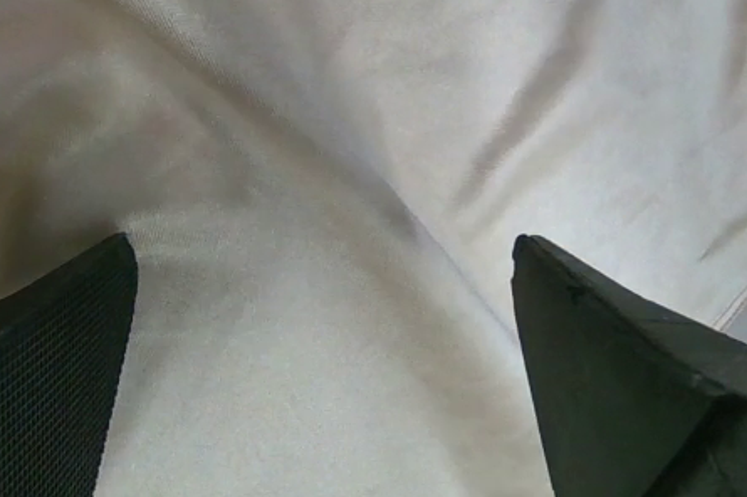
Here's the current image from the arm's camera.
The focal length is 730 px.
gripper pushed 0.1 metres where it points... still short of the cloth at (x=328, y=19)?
nope
